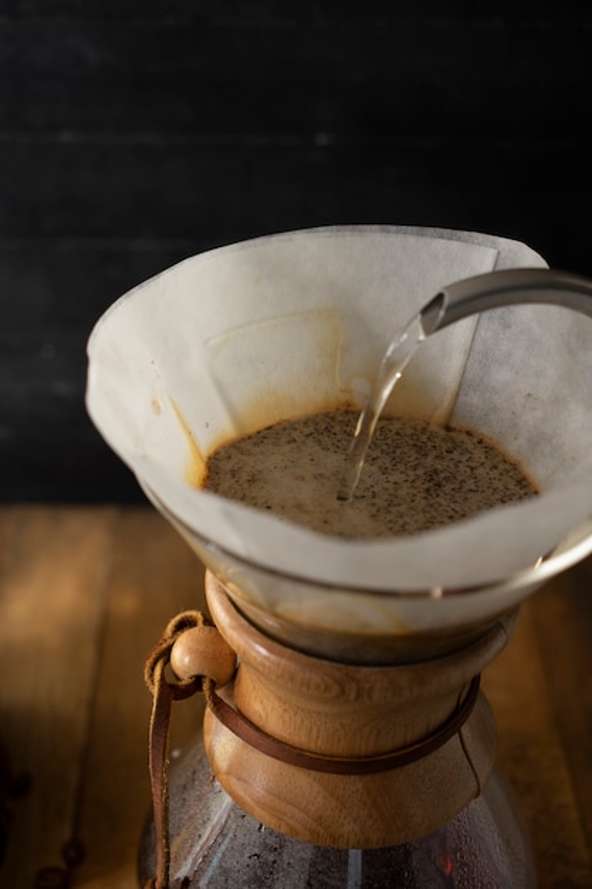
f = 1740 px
Camera distance of the surface at <297, 740> (m)?
The surface at <297, 740> has a depth from the camera of 0.521m.
Can you tell how far the glass base of carafe is from the camera (m)?
From the viewpoint of this photo, the glass base of carafe is 0.535m away.
Not the pixel distance, the real one: how far is the glass base of carafe at <313, 866> from the wooden bead at <203, 655> (m)?
Measured in 3D, the distance from the glass base of carafe at <313, 866> to the wooden bead at <203, 655> is 0.074m.
the depth at the wooden bead (m)?
The wooden bead is at a depth of 0.529m.
How far is the surface at <506, 254> from where the picture was taken (m)?
The surface at <506, 254> is at a depth of 0.532m.
